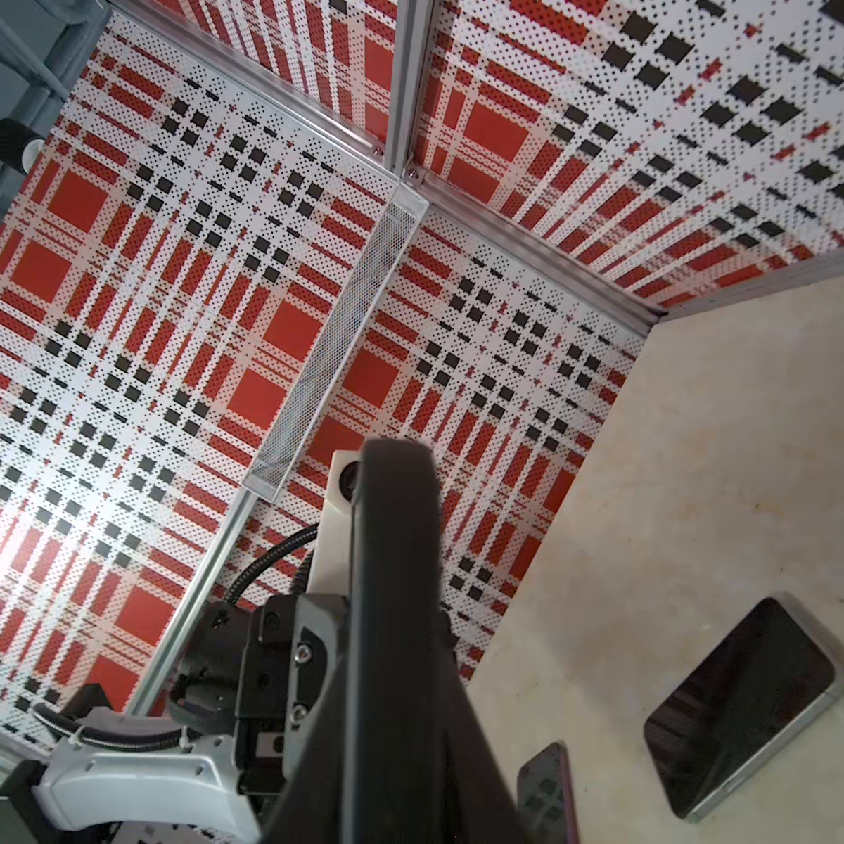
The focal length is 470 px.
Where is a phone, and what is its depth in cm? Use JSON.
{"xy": [769, 678], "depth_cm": 30.6}
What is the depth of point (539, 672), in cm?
55.6
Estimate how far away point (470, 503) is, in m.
0.76
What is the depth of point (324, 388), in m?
0.71
